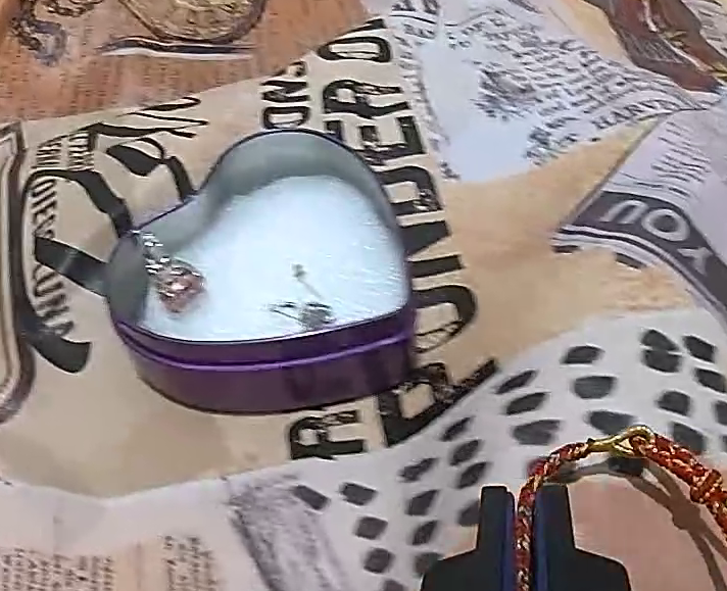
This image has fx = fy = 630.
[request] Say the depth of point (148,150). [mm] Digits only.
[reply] 286
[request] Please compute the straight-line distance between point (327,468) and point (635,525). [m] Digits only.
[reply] 0.089
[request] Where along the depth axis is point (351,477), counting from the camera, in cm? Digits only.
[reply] 17.5
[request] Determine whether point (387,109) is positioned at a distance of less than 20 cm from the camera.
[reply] No
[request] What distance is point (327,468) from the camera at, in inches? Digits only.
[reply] 6.9
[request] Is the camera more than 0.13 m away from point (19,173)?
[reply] Yes
